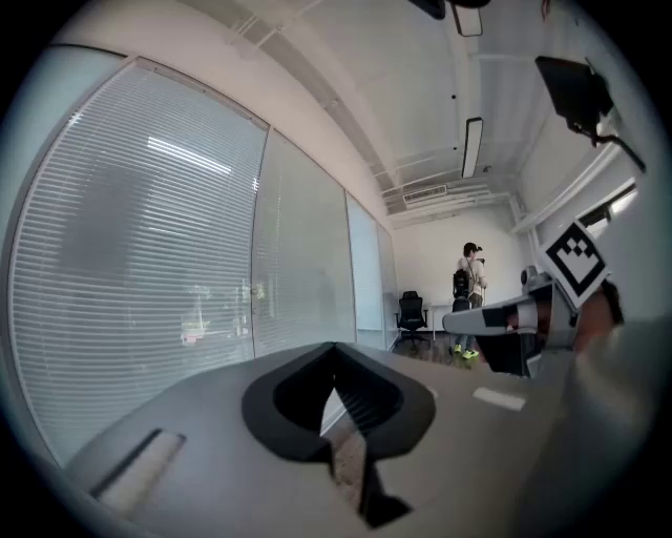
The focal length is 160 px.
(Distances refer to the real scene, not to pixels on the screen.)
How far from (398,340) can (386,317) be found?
717 mm

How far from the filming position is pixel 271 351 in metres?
0.634

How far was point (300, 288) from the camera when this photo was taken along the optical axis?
0.838m

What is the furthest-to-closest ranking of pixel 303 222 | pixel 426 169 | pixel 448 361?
1. pixel 426 169
2. pixel 448 361
3. pixel 303 222

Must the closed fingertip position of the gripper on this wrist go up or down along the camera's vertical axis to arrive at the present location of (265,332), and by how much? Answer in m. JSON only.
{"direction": "down", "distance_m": 0.226}

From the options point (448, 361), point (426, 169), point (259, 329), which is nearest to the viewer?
point (259, 329)

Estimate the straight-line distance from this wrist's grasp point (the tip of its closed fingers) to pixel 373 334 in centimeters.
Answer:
160.9

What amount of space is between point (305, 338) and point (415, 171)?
2.823m

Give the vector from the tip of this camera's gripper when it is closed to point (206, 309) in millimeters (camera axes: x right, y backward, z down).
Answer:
(-453, -349, 91)

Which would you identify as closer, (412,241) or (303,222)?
(303,222)

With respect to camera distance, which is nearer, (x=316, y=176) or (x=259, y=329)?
(x=259, y=329)

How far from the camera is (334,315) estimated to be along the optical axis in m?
1.047

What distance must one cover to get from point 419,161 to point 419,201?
657 mm

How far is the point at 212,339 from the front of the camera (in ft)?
1.491

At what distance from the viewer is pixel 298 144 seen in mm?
944

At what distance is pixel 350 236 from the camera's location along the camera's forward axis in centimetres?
138.1

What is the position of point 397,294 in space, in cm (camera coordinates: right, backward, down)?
(108.5, -257.0, 45.2)

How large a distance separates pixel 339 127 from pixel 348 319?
2.228 meters

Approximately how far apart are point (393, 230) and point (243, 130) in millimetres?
2813

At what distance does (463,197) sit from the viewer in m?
1.976

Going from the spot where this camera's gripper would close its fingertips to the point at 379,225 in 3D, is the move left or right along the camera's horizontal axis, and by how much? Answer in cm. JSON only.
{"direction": "right", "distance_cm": 65.3}

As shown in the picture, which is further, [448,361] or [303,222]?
[448,361]

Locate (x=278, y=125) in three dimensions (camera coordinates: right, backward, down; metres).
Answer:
(-0.359, -0.799, -0.936)

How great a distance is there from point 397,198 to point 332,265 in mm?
2392

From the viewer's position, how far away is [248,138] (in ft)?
2.076

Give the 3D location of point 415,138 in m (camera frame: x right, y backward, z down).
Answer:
(1.091, -1.628, -1.743)

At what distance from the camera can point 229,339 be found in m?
0.506
